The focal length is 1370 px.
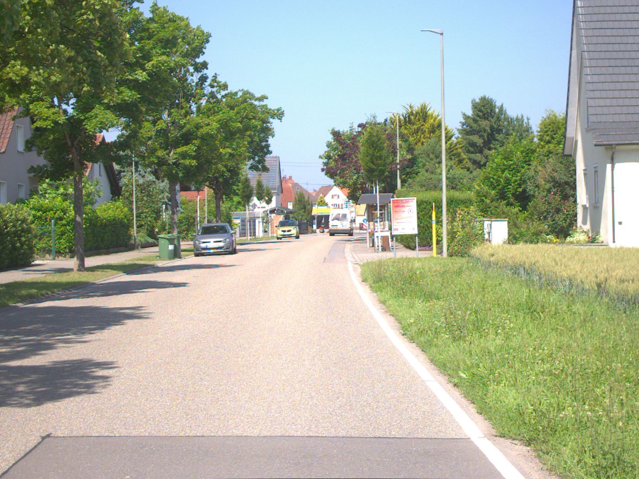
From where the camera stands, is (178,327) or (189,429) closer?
(189,429)

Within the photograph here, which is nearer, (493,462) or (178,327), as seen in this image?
(493,462)

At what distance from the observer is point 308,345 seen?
52.9 feet

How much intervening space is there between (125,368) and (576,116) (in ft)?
162

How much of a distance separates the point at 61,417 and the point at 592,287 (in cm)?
1358

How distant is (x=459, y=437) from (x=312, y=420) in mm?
1217

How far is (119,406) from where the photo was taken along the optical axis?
35.7ft

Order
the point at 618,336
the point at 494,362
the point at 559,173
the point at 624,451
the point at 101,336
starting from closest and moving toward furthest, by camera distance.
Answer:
1. the point at 624,451
2. the point at 494,362
3. the point at 618,336
4. the point at 101,336
5. the point at 559,173

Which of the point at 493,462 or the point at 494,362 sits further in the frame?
the point at 494,362

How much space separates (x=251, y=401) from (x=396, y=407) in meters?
1.22

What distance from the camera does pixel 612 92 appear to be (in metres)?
48.7

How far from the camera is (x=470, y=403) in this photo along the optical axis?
1138cm

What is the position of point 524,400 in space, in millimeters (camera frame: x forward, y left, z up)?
(10436, -1566, -1221)

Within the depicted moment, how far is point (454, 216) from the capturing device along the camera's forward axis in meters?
58.7

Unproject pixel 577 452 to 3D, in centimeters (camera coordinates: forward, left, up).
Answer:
(843, -159, -131)

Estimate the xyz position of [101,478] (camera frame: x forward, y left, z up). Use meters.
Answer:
(8.05, 1.28, -1.39)

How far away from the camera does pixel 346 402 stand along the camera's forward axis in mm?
11283

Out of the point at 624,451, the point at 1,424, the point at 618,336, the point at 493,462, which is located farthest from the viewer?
the point at 618,336

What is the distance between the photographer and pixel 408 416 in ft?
34.6

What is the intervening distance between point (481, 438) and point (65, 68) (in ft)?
56.3

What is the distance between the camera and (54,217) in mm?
58236

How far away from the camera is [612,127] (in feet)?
157

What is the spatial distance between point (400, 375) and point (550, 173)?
47704 millimetres
